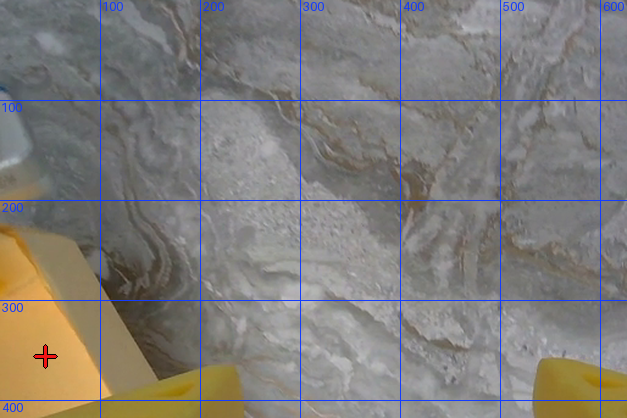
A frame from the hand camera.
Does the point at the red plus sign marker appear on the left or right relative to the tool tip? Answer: left
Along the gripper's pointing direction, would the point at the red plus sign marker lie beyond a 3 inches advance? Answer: yes
